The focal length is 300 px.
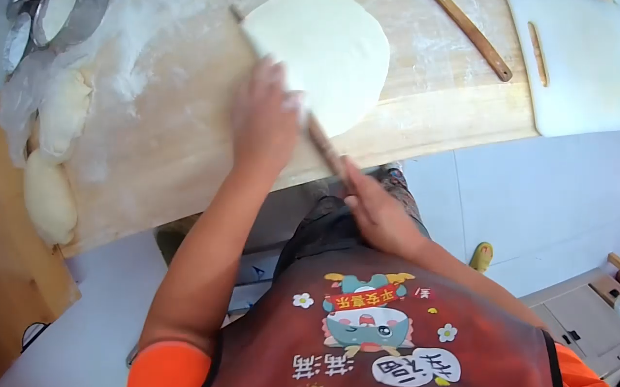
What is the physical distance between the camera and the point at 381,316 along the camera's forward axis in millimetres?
237

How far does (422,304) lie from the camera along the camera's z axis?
0.236 metres

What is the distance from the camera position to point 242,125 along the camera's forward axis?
14.70 inches

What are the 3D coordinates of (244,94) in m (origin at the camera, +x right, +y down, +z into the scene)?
(-0.089, -0.135, 0.383)

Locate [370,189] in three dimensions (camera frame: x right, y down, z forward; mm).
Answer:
(83, -6, 404)

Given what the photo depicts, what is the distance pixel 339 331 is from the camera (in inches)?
8.73

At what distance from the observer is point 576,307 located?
964 millimetres

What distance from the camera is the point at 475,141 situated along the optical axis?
0.419 metres

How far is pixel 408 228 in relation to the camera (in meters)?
0.366

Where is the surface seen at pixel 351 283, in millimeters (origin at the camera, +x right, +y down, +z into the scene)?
(39, 85, 270)

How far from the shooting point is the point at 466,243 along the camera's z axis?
1267 mm

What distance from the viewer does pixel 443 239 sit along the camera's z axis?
4.313 feet
